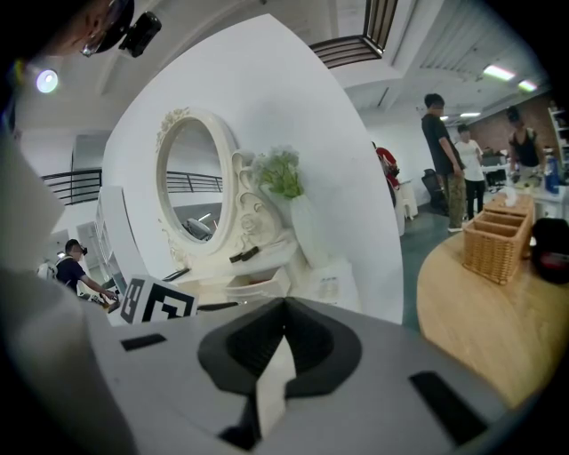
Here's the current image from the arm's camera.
### In three-dimensional space, how far apart are pixel (380, 138) and pixel (236, 139) (mm)?
Roughly 3200 mm.

### Which is further into the scene, pixel (380, 138) or pixel (184, 311)?
Pixel (380, 138).

### I need to know which is nearer the camera, pixel (267, 207) or pixel (257, 272).
Pixel (257, 272).

### Which has the lower depth value, pixel (337, 174) or pixel (289, 312)?
Pixel (289, 312).

